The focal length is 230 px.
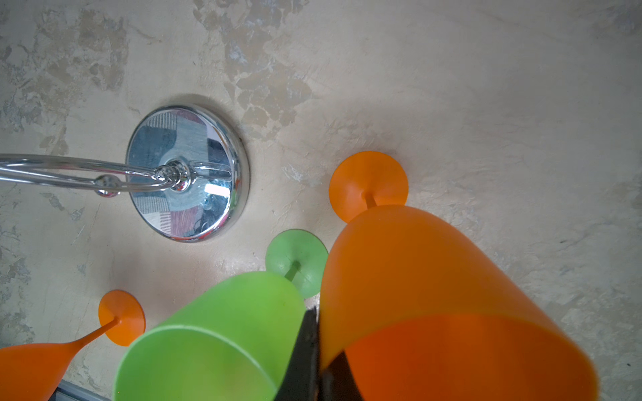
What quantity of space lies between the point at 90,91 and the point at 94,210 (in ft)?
0.46

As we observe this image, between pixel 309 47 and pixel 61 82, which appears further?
pixel 61 82

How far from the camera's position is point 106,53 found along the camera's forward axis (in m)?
0.27

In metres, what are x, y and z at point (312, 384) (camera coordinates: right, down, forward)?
(-0.001, 0.047, 0.061)

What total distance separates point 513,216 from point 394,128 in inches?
5.35

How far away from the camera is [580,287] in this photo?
0.21 metres

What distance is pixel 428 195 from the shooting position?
0.734ft

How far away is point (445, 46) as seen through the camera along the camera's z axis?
20.8 cm

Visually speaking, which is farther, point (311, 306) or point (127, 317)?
point (127, 317)

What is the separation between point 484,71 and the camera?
20.5cm

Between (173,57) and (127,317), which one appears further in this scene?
(127,317)

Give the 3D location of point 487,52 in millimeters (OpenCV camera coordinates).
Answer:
(153, -123, 203)

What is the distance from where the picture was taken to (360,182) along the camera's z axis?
0.714 feet

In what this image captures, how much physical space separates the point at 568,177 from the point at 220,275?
1.202 ft

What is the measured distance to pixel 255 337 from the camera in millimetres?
95

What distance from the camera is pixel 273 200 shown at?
25.3 centimetres

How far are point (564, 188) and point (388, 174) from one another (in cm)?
15.7
